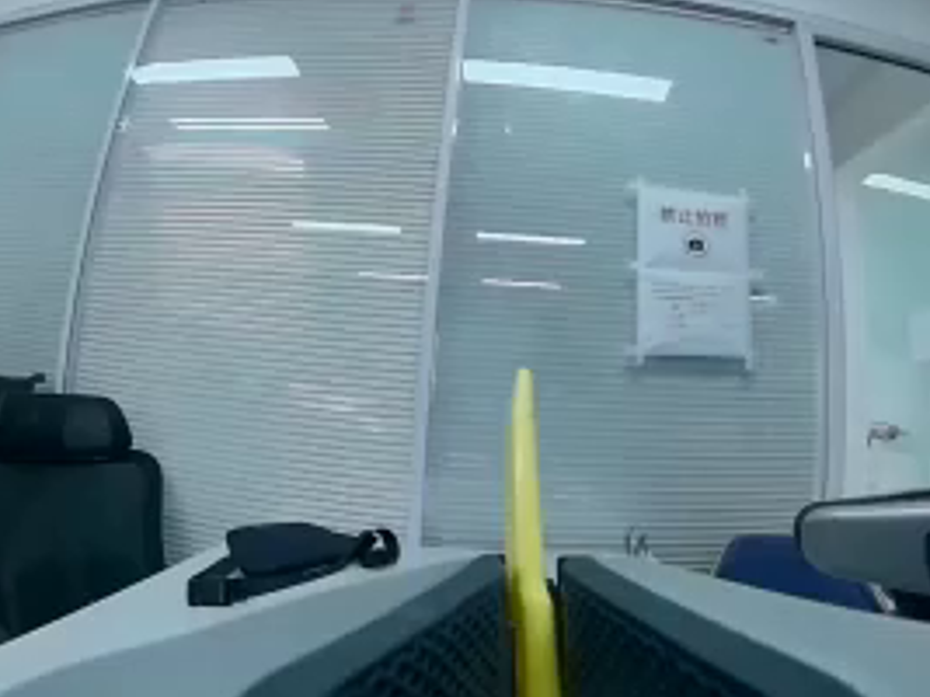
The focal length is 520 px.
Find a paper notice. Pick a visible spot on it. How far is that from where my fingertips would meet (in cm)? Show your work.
Where the fingertips would meet: pixel (556, 547), depth ≈ 11.0 cm
Paper notice: pixel (694, 290), depth ≈ 130.9 cm
Forward = object depth − fingertip depth = 130.9 − 11.0 = 119.9 cm
Right of the fingertips ≈ 44.0 cm
Down from the fingertips ≈ -9.3 cm
Total distance = √(forward² + right² + down²) = √(119.9² + 44.0² + (-9.3)²) = 128.1 cm
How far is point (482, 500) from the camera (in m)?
1.212
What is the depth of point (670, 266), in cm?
131.7
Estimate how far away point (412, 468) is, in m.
1.204
